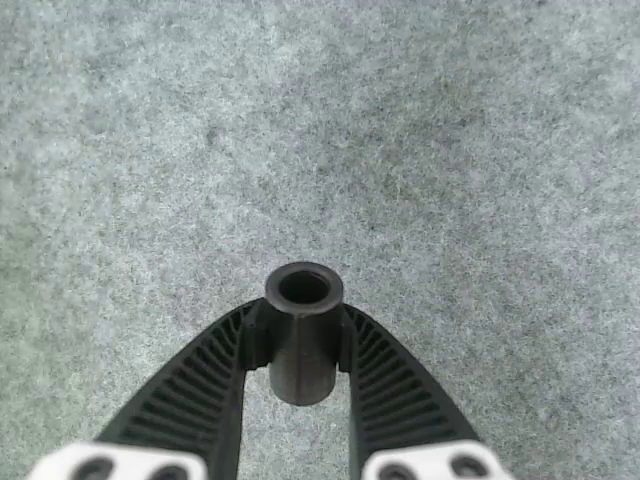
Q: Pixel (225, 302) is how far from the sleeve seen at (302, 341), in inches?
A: The distance is about 3.9 in.
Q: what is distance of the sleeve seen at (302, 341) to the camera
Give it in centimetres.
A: Approximately 11.4 cm.
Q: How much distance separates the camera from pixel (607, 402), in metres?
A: 0.182 m from the camera.
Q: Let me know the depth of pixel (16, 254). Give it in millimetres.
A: 217 mm, roughly.
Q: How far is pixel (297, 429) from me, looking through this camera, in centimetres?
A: I'd estimate 20.0 cm.
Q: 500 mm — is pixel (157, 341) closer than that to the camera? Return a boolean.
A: True
